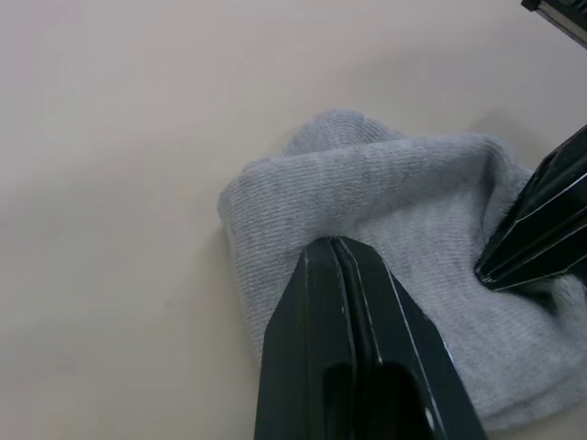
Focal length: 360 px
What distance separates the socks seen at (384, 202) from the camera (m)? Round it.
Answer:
0.10 m
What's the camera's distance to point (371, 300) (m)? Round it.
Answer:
0.07 m
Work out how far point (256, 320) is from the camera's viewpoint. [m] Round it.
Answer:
0.08 m
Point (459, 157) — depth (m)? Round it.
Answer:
0.11 m
